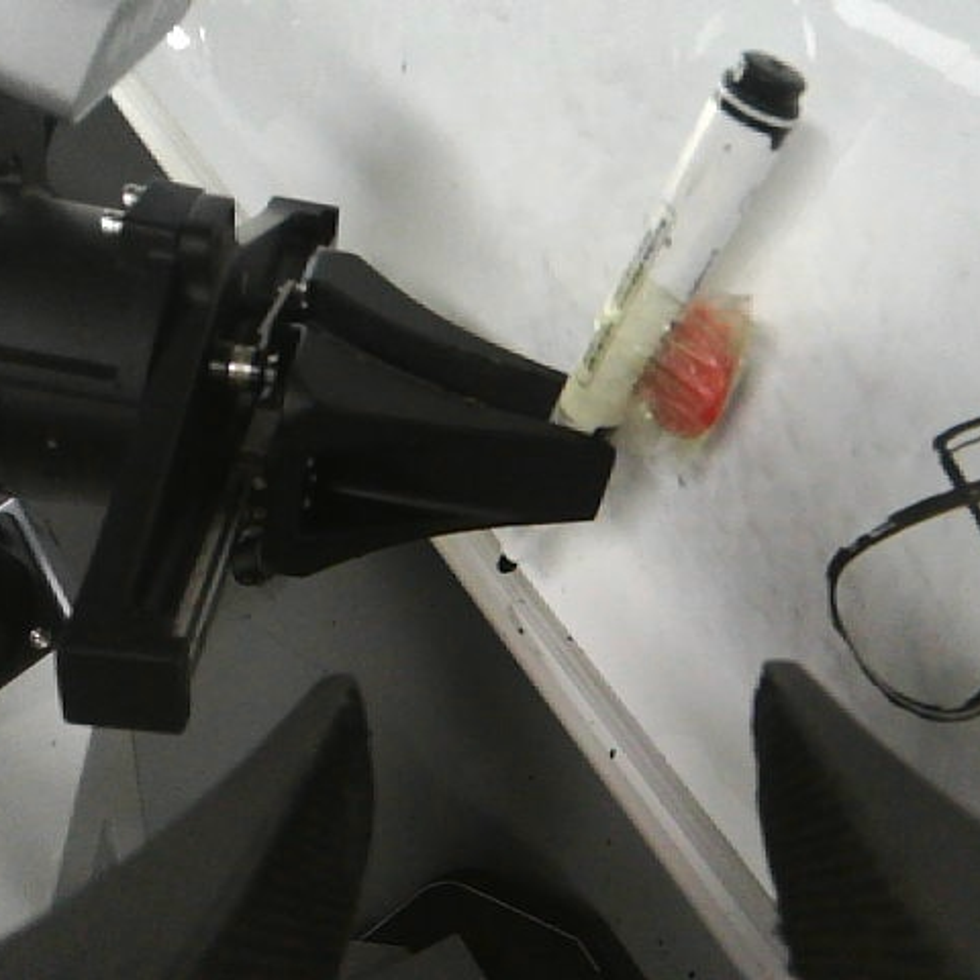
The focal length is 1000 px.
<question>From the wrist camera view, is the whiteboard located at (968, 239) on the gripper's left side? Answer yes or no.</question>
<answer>no</answer>
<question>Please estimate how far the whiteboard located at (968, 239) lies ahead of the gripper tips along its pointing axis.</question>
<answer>0.085 meters</answer>
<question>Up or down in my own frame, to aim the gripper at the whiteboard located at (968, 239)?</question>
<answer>up</answer>
